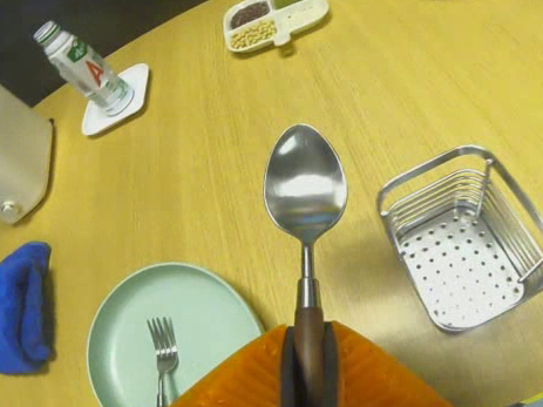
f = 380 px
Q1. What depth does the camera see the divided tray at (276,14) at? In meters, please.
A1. 0.582 meters

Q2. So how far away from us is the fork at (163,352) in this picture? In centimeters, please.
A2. 35.3 centimeters

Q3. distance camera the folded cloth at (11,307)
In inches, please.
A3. 16.1 inches

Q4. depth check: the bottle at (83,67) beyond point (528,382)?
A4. yep

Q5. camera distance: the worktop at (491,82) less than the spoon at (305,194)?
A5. nope

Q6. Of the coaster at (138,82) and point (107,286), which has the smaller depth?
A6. point (107,286)

